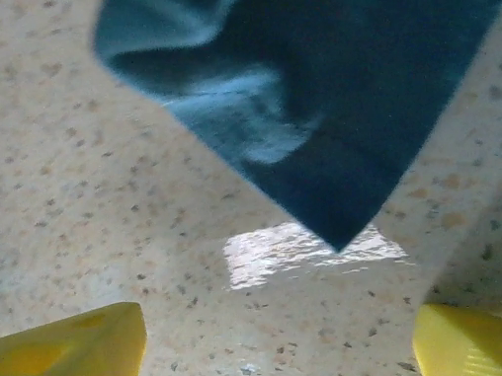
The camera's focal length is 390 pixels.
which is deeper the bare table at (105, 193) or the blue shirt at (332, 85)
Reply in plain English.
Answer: Checking the bare table at (105, 193) against the blue shirt at (332, 85), the farther from the camera turns out to be the bare table.
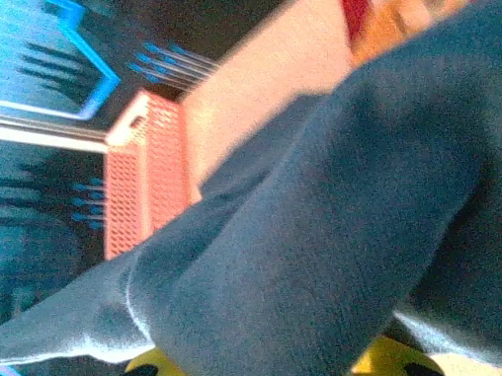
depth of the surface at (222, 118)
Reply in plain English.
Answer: The distance from the camera to the surface at (222, 118) comes out to 68.8 centimetres.
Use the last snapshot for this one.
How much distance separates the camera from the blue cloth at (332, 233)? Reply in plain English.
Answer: The z-distance from the camera to the blue cloth at (332, 233) is 6.8 centimetres.
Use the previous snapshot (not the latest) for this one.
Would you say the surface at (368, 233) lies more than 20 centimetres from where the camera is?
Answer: no
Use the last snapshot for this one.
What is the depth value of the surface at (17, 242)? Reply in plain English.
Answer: Seen from the camera, the surface at (17, 242) lies at a depth of 86.4 centimetres.
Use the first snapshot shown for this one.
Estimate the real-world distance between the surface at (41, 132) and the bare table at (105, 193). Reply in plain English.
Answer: The vector from the surface at (41, 132) to the bare table at (105, 193) has a length of 2.4 centimetres.
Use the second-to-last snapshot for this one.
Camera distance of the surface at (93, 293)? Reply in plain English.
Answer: The surface at (93, 293) appears at a camera distance of 13.5 centimetres.
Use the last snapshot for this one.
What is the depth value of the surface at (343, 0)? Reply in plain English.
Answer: The photo places the surface at (343, 0) at a depth of 36.9 centimetres.
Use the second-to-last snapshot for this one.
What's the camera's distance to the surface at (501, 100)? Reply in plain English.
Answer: Along the camera's viewing axis, the surface at (501, 100) is 6.3 centimetres out.
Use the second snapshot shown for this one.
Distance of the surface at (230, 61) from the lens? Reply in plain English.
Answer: Relative to the camera, the surface at (230, 61) sits at a depth of 68.3 centimetres.
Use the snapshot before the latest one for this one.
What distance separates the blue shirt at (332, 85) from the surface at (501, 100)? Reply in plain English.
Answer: The vector from the blue shirt at (332, 85) to the surface at (501, 100) has a length of 2.9 centimetres.
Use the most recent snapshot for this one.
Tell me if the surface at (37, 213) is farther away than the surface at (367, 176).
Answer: yes
